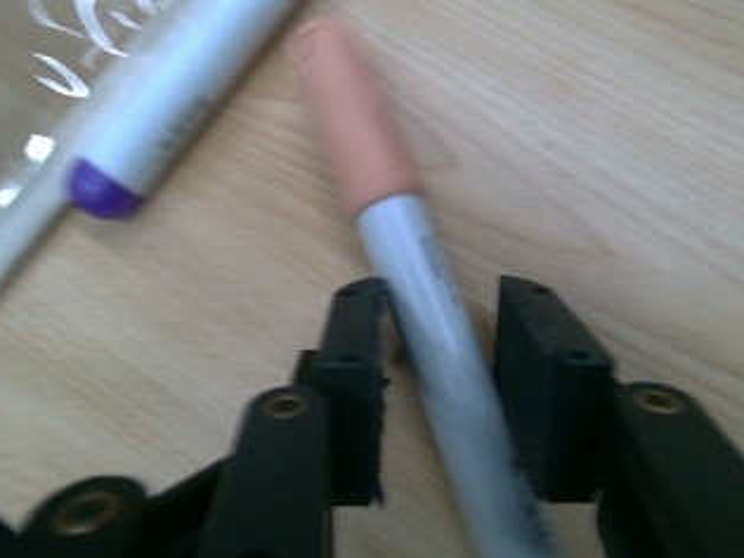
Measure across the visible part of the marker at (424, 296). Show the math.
Real size ~ 1.3 cm
Edge pixels: (393, 309), (455, 285)
Size in the image = sqrt((455 - 393)**2 + (309 - 285)**2) = 66 px
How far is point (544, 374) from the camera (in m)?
0.072
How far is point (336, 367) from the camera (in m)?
0.069
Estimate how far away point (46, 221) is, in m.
0.119
